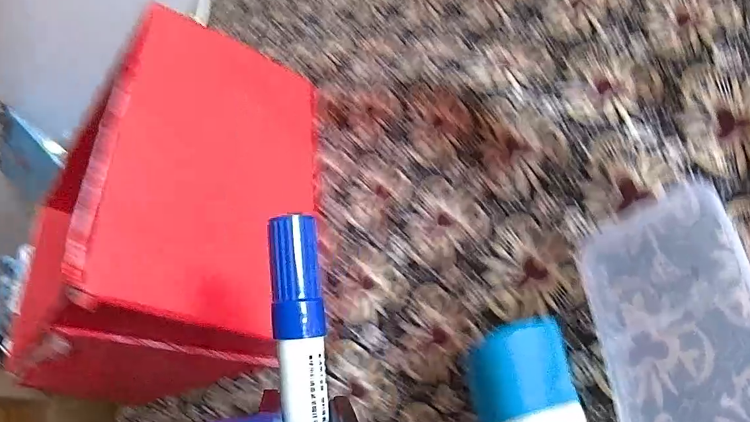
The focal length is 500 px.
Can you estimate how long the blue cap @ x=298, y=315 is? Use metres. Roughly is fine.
0.03 metres
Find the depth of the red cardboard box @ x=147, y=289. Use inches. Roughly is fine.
8 inches
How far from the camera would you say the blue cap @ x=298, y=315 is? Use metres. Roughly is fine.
0.12 metres
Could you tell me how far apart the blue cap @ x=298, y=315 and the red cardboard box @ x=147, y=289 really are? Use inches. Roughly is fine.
4 inches
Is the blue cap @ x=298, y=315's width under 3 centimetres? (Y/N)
Y
